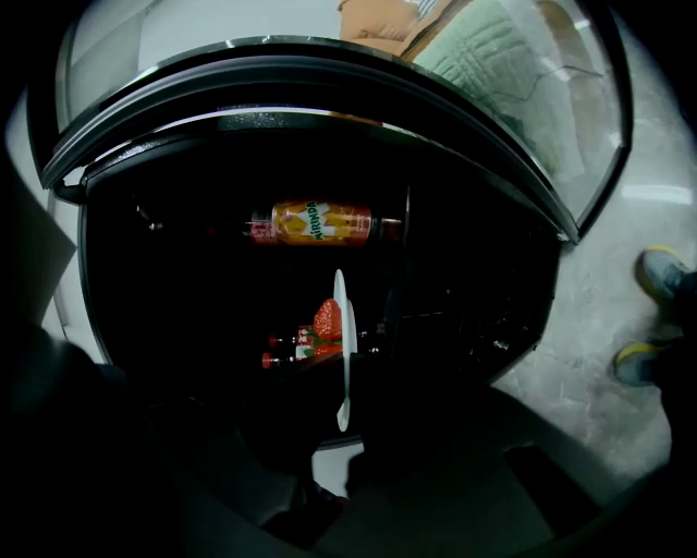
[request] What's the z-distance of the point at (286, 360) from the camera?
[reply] 0.252 m
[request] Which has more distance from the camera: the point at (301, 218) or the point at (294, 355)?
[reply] the point at (294, 355)
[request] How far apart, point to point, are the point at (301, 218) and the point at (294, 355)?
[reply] 0.221 m
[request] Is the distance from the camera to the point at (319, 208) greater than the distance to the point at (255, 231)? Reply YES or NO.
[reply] NO
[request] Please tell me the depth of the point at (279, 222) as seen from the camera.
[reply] 0.167 m
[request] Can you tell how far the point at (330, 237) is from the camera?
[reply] 0.186 m
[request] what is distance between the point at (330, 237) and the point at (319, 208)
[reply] 0.034 m
